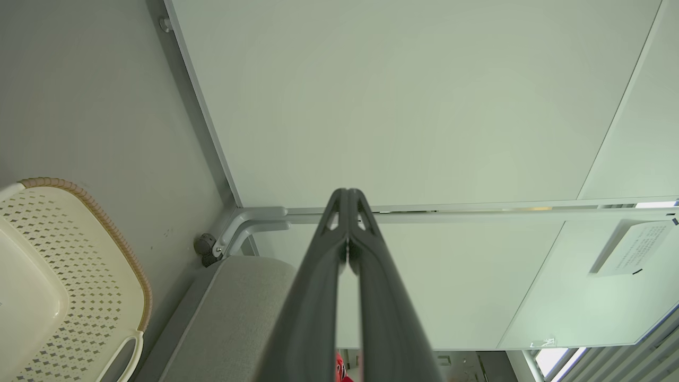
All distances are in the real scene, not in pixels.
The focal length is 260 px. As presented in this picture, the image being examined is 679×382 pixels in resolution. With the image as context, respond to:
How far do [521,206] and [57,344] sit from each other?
1179 millimetres

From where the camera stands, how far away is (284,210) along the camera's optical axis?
0.923 m

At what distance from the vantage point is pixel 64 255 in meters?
0.388

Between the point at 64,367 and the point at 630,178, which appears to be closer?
the point at 64,367

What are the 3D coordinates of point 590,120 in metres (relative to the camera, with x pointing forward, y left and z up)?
(0.683, -0.683, 0.172)

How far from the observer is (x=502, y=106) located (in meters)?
0.684

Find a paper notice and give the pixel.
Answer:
(634, 246)

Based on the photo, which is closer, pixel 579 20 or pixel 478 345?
pixel 579 20

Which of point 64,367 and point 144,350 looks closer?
point 64,367

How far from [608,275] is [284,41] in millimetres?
1514

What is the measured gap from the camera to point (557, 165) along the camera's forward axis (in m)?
0.769

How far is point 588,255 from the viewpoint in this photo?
976 mm

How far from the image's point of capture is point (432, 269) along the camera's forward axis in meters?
1.064

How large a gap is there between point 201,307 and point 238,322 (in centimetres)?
10.7

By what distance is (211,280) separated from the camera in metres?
0.681

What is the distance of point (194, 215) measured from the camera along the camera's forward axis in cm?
78.5

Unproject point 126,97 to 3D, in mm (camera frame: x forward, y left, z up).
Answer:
(559, 473, 190)

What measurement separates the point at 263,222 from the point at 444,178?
644 mm
